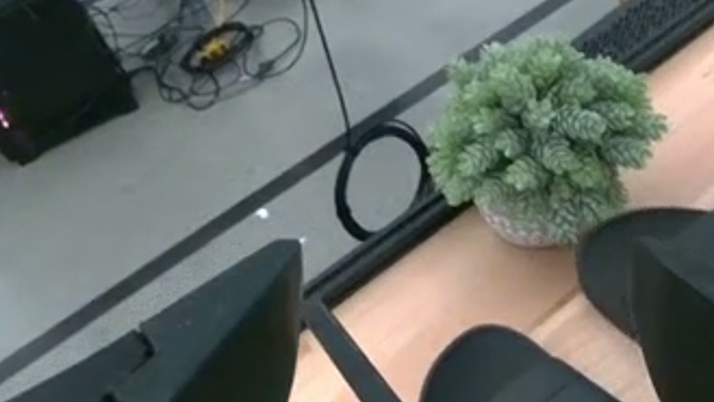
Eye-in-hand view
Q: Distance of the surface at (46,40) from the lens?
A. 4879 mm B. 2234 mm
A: B
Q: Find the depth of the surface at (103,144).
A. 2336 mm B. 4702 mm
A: A
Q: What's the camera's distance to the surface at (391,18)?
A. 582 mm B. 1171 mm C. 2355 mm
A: C
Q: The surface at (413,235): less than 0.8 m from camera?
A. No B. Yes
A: B
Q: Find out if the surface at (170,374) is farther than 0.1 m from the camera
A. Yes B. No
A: B
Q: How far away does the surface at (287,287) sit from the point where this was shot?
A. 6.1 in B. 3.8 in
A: B
